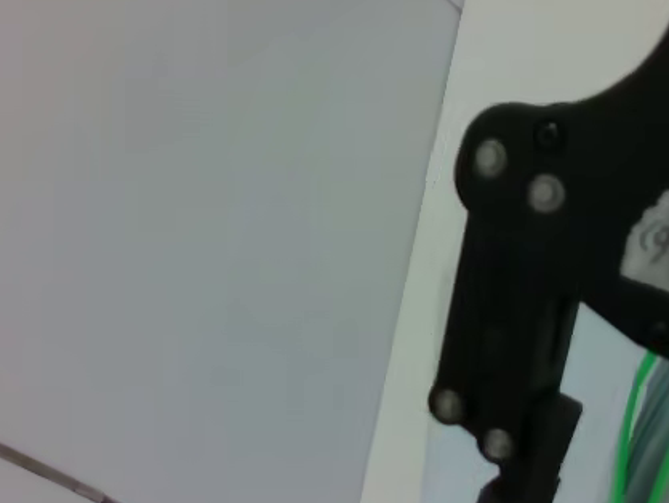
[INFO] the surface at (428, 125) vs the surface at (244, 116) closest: surface at (244, 116)
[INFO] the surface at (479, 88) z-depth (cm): 57.6
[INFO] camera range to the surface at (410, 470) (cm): 43.0
